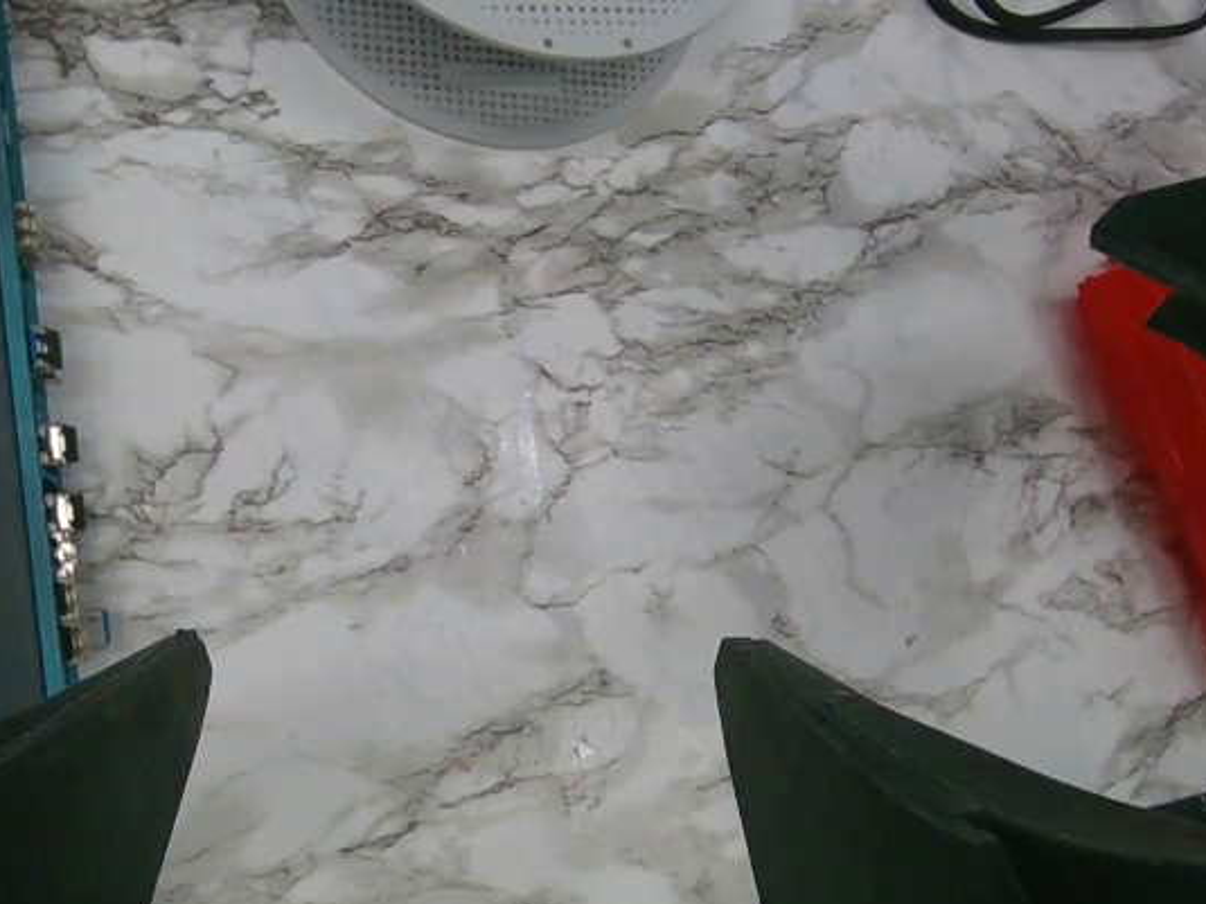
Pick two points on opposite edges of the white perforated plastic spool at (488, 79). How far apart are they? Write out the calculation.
True span ≈ 13.9 cm
Opposite edges: (320, 53), (645, 104)
Span in pixels = √((645 − 320)² + (104 − 53)²) = 329 px
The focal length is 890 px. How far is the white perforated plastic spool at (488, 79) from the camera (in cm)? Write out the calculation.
Distance = focal length × true span ÷ span in pixels = 890 × 13.9 ÷ 329 = 37.6 cm
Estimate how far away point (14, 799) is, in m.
0.089
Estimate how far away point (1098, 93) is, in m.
0.462
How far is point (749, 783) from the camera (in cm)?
13.2
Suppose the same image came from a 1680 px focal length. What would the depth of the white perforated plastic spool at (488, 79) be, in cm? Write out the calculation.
Distance = focal length × true span ÷ span in pixels = 1680 × 13.9 ÷ 329 = 71.0 cm
